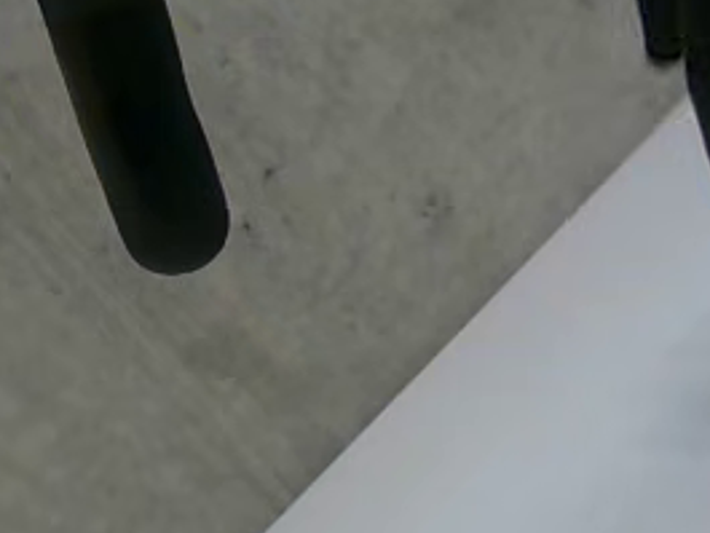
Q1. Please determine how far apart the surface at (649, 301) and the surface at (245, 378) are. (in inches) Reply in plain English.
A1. Measured in 3D, the distance from the surface at (649, 301) to the surface at (245, 378) is 10 in.

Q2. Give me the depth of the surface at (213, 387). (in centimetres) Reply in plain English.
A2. From the viewpoint of this photo, the surface at (213, 387) is 66 cm away.

